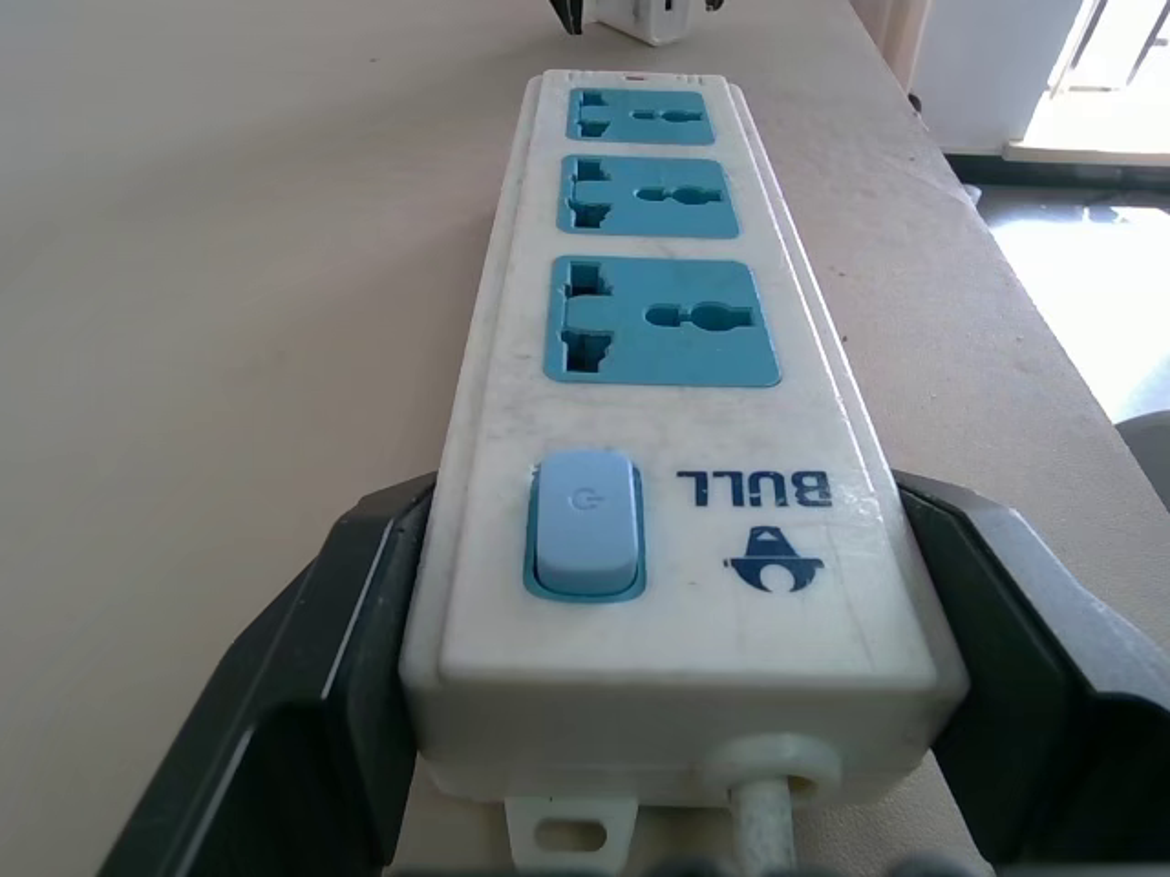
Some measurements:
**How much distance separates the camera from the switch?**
0.080 m.

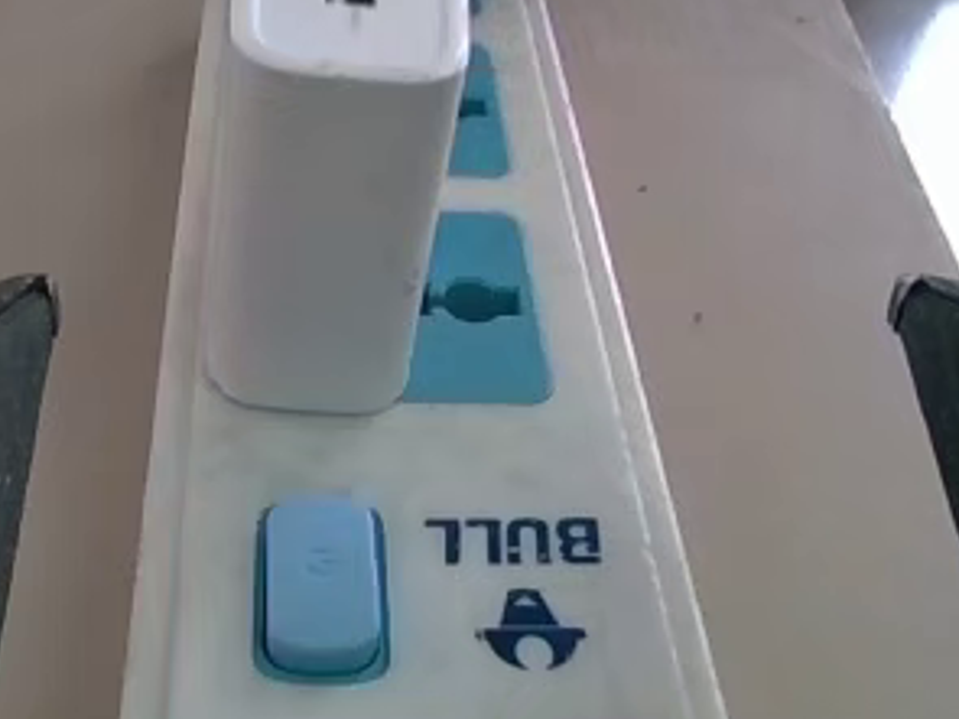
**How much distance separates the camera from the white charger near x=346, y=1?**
0.124 m.

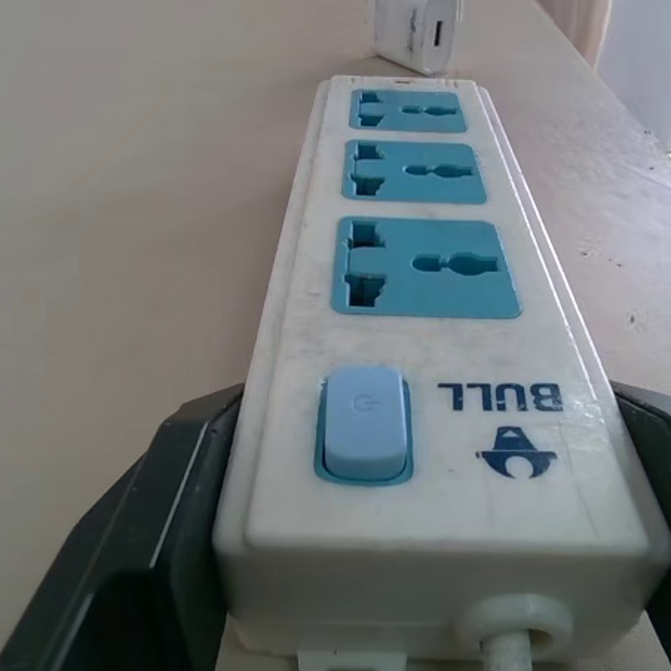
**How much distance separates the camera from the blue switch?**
0.079 m.

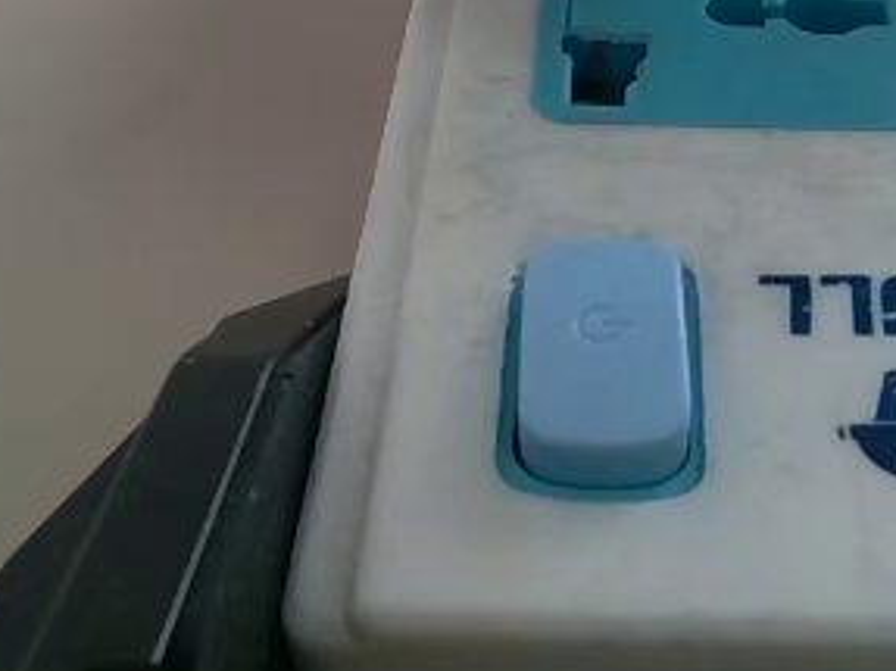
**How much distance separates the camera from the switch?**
0.080 m.

